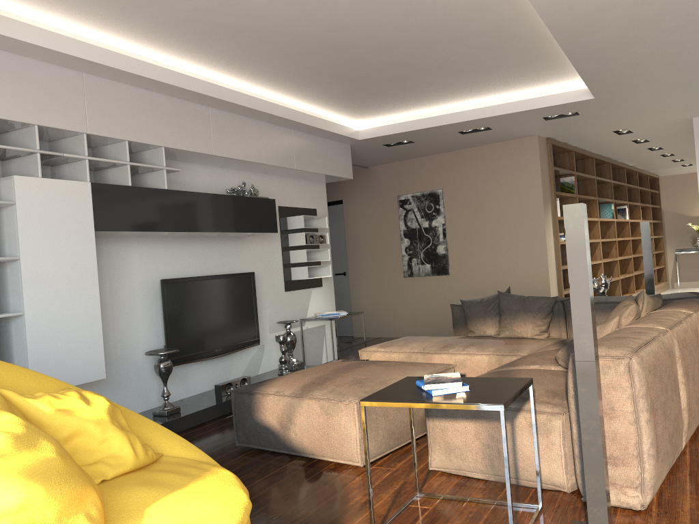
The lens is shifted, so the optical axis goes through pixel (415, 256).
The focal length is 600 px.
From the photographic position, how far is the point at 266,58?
4.47 m

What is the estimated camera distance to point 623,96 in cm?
574

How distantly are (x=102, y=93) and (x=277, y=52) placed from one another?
1215mm

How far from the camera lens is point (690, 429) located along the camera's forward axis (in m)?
3.15

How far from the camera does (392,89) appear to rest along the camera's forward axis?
5532 millimetres

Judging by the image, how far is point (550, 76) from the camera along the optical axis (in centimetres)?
554

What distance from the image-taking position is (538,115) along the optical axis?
6.27 meters

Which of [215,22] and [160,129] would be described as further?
[160,129]

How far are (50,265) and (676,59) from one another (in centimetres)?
464

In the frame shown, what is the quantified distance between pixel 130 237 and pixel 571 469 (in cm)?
364

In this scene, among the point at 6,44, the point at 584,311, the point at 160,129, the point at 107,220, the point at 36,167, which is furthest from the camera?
the point at 160,129

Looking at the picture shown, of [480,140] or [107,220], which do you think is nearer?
[107,220]

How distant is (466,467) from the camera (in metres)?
2.95

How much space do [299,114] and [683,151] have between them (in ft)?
22.3

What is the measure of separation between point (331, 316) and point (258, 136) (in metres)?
2.04

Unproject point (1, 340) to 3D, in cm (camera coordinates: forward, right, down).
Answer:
(356, -246, 50)

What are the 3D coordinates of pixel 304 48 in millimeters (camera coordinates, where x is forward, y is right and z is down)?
(4336, -798, -1497)

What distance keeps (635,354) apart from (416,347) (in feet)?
8.26

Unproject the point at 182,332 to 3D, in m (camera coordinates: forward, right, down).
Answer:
(4.84, -1.88, 0.62)

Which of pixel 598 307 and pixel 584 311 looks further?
pixel 598 307

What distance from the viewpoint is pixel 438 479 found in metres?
3.02

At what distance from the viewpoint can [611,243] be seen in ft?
32.6

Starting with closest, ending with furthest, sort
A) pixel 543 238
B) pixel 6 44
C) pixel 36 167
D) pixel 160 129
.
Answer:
pixel 6 44 < pixel 36 167 < pixel 160 129 < pixel 543 238
